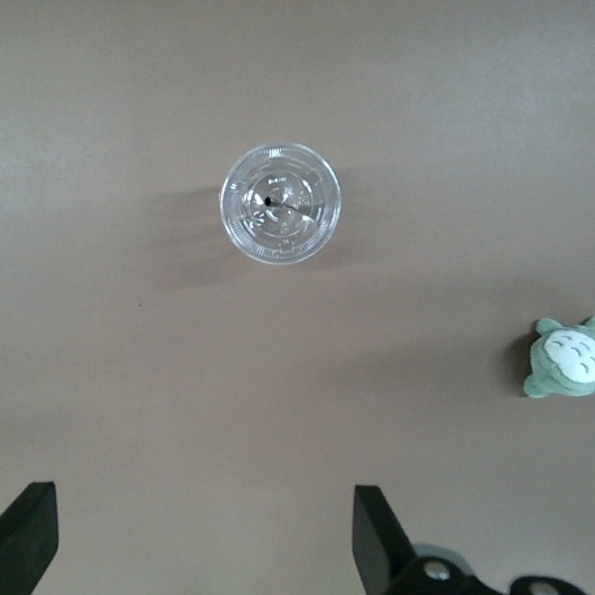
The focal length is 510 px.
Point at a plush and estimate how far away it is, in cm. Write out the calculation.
Position in the image: (574, 358)
Edges: (574, 326), (575, 395)
Span in pixels = sqrt((575 - 574)^2 + (395 - 326)^2) = 69 px
True span: about 7.5 cm
Depth = focal length * true span / span in pixels = 510 * 7.5 / 69 = 55.4 cm
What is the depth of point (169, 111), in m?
0.53
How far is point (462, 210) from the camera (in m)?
0.56
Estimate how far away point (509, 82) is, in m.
0.53
